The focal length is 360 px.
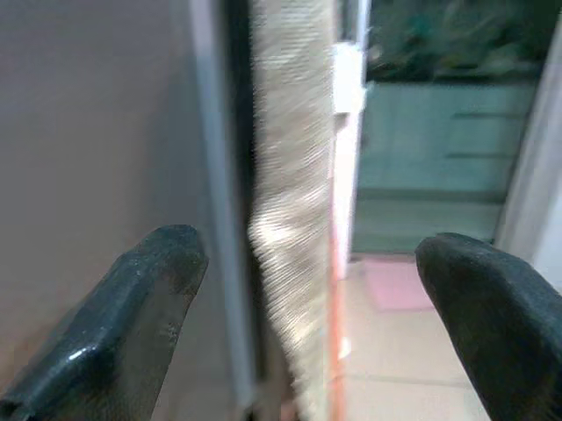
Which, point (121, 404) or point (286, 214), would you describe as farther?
point (286, 214)

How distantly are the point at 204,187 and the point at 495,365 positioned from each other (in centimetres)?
12.6

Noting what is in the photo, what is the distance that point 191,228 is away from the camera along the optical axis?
0.097 m

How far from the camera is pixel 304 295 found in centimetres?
17.1

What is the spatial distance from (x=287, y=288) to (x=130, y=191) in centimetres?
8.6

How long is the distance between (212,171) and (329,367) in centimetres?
13.6

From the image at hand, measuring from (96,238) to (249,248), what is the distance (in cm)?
8.0

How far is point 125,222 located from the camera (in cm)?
17.4

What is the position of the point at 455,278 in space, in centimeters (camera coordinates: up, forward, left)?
(-1.5, 8.2, -4.0)

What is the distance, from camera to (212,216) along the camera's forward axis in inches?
6.51

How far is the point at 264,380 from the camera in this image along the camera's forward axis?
20.8 centimetres

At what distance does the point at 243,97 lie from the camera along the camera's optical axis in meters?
0.140

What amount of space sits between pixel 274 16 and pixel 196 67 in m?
0.035

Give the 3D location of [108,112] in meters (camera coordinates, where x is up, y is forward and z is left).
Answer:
(0.042, 0.150, 0.074)

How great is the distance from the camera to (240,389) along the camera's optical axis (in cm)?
21.7

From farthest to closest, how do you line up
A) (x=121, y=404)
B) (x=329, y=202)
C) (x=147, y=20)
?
(x=329, y=202), (x=147, y=20), (x=121, y=404)

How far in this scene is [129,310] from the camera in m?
0.062

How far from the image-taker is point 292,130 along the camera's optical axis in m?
0.148

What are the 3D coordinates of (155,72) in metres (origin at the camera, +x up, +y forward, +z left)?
(0.055, 0.141, 0.050)

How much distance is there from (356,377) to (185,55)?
38.88 inches

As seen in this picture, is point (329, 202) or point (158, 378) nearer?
point (158, 378)

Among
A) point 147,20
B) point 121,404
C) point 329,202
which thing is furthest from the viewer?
point 329,202

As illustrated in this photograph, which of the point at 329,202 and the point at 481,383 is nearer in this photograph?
the point at 481,383
